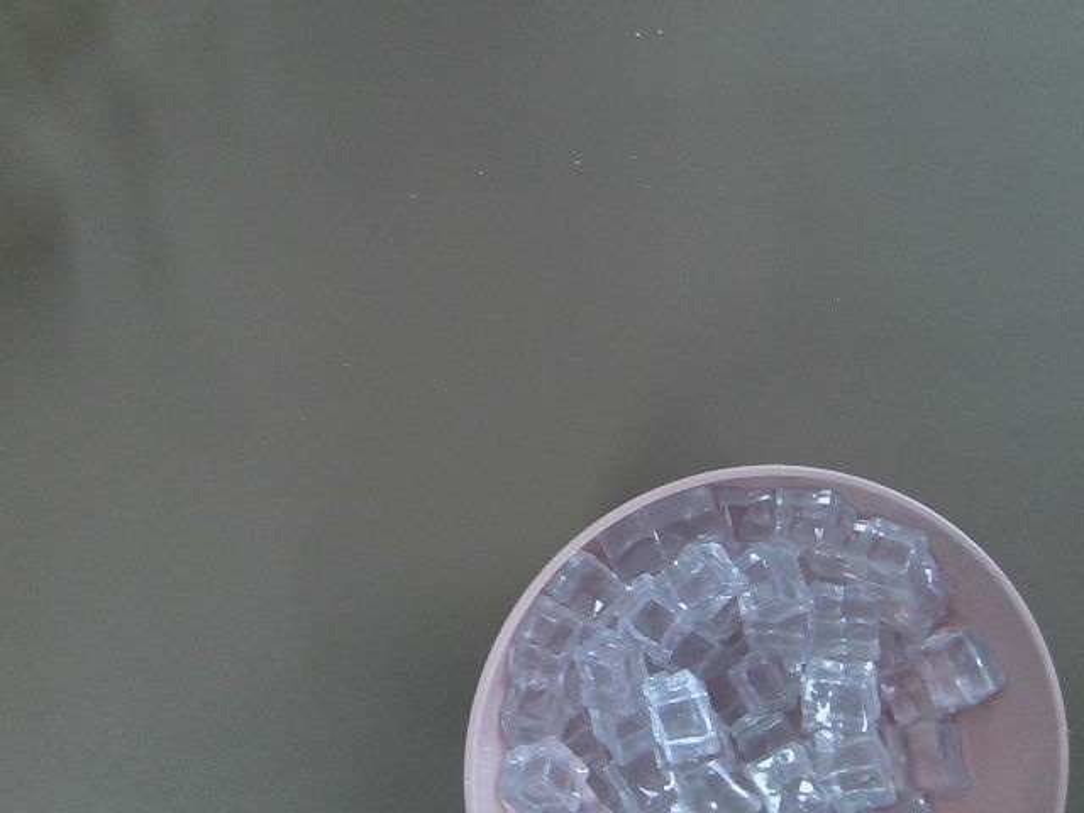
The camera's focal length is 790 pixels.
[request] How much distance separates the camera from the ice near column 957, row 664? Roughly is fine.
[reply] About 29 cm.
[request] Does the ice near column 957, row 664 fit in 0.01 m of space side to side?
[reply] No.
